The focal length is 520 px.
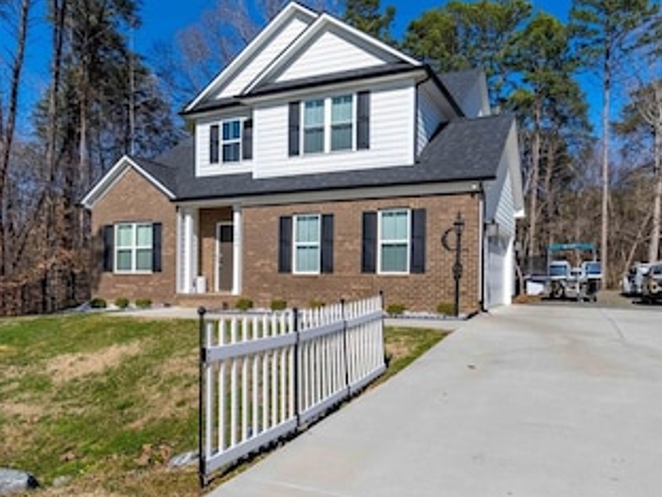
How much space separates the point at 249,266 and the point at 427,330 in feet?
21.3

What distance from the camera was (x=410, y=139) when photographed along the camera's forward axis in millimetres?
13148

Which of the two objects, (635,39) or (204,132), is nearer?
(204,132)

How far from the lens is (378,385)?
6.07 meters

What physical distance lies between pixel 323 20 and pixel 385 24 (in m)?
14.1

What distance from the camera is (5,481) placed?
185 inches

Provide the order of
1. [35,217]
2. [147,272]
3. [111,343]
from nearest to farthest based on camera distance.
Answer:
[111,343] → [147,272] → [35,217]

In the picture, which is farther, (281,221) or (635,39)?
(635,39)

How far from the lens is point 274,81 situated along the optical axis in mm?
14779

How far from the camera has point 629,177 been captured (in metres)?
30.6

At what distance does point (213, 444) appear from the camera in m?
4.26

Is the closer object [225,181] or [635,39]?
[225,181]

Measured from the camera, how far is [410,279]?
12433 mm

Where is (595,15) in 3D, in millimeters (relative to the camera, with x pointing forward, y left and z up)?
(28288, -13831, 12064)

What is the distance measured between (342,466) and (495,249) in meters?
12.1

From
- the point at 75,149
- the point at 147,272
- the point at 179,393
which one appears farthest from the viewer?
the point at 75,149

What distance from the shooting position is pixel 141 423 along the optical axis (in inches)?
266

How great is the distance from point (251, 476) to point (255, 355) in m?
0.98

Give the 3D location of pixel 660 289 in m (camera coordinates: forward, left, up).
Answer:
(18.02, -11.46, -1.51)

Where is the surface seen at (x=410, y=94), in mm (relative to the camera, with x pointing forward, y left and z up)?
(13178, -1951, 3755)

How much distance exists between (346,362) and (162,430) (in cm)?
263

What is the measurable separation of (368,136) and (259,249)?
4196 mm

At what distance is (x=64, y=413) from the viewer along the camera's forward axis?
734cm
